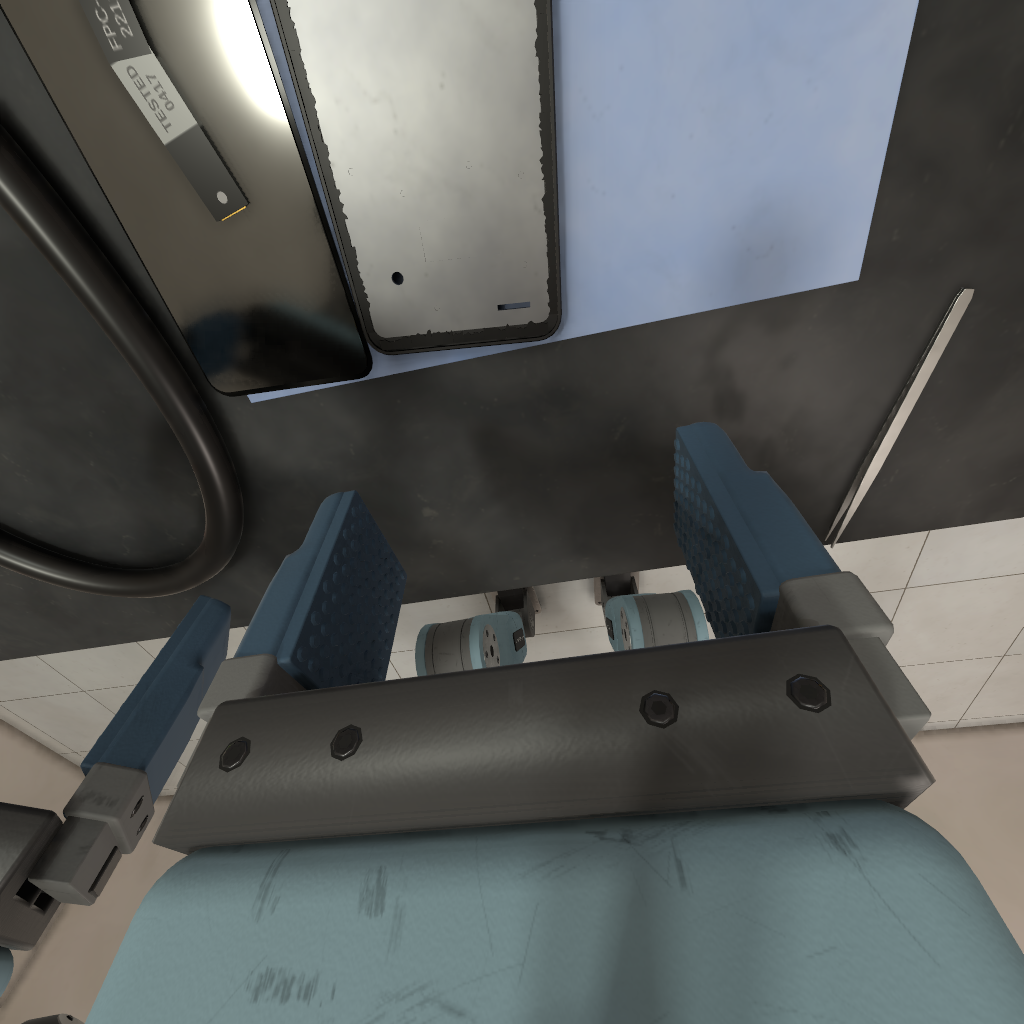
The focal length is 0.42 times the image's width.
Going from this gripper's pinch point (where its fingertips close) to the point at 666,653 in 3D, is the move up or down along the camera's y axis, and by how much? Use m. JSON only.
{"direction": "down", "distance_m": 0.020}

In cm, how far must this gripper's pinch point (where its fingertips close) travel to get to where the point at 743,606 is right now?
6.4

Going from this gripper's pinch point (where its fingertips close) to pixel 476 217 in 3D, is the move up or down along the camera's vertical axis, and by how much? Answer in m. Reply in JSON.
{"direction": "up", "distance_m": 0.097}

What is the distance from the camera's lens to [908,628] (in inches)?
55.32

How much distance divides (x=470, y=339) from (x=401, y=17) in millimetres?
85

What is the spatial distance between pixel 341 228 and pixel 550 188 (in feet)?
0.229

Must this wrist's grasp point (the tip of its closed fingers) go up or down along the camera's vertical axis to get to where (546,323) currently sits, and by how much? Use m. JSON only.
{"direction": "up", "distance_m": 0.069}

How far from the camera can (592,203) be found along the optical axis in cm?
15.2

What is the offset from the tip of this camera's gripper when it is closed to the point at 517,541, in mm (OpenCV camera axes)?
(0, 16, 111)

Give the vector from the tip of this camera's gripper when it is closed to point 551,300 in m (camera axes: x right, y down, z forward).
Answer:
(0.011, -0.076, 0.033)

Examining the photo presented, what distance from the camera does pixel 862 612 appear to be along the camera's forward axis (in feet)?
0.217

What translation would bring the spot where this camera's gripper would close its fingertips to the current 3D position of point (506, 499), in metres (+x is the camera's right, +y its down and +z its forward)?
(-0.006, -0.006, 0.095)

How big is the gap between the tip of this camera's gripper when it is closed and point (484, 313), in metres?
0.082

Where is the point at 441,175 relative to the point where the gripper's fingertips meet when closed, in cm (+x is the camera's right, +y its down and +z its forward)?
(-2.5, -10.6, 1.2)

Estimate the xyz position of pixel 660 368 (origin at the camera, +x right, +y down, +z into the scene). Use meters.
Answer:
(0.061, -0.059, 0.186)

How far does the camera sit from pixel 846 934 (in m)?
0.040

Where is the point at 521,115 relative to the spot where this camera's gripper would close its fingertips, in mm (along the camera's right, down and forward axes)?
(0, -117, 3)

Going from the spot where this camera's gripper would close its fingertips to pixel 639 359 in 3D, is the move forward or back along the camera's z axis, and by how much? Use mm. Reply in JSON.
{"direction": "forward", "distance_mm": 53}

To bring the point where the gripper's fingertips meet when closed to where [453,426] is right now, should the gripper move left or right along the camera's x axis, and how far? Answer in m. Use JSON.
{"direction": "left", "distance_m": 0.029}

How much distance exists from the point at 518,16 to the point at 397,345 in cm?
9.8
